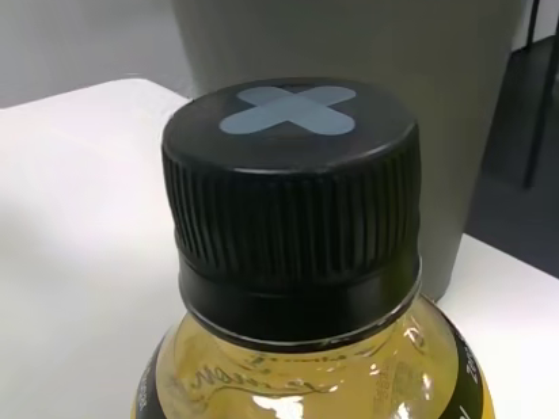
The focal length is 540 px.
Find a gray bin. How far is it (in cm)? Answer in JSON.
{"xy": [437, 6], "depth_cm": 21.9}
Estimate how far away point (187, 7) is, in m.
0.248
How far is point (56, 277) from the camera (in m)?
0.403
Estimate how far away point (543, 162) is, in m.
2.104
